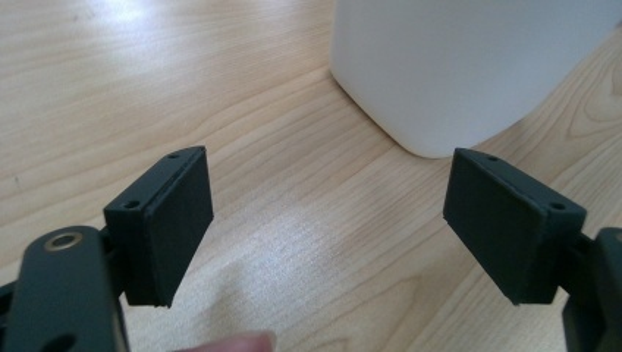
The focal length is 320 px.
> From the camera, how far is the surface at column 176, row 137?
approximately 16.3 cm
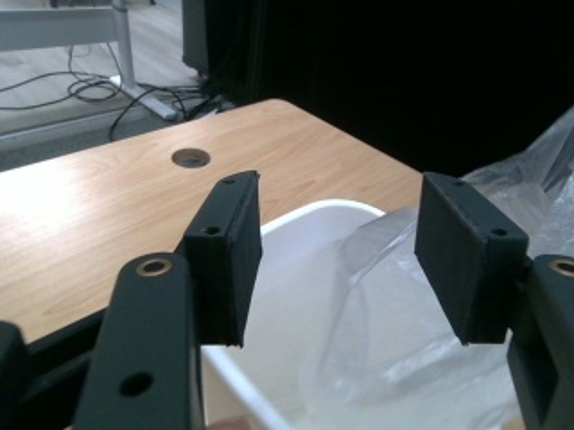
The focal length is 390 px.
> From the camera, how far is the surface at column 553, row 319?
approximately 5.9 cm
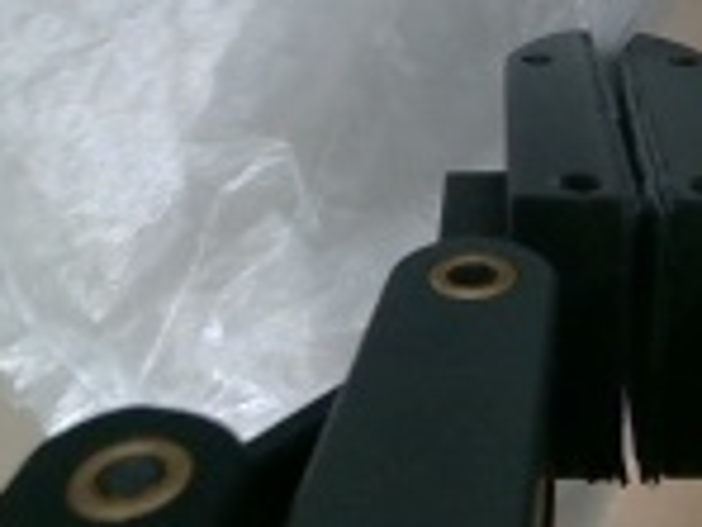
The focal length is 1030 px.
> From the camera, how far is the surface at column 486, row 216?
approximately 9.4 cm
